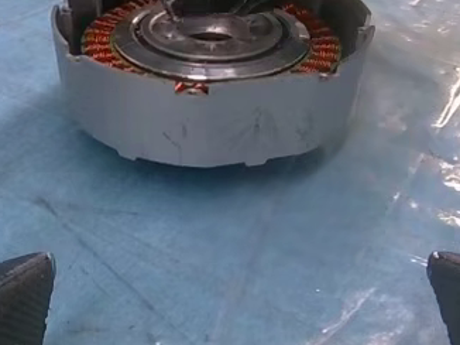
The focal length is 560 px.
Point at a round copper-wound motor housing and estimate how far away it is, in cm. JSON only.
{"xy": [170, 92], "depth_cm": 13.4}
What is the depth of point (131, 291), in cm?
12.9
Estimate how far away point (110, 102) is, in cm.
14.3
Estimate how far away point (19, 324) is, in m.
0.087
